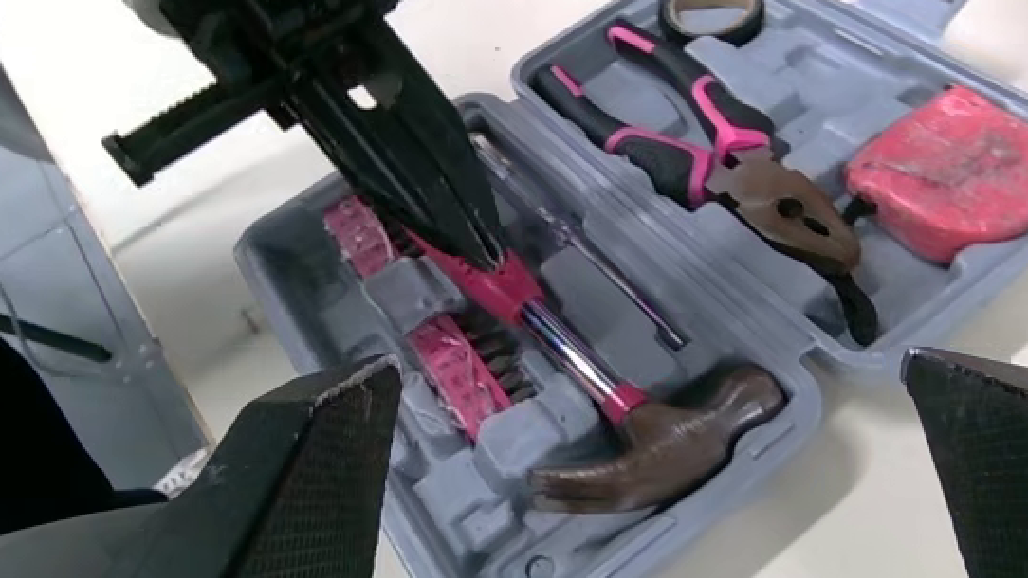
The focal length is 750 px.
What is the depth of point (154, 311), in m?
0.302
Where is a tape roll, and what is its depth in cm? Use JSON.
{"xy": [723, 8], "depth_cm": 32.7}
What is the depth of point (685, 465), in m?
0.201
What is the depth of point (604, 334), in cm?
23.7
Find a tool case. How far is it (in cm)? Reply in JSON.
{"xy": [513, 577], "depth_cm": 20.4}
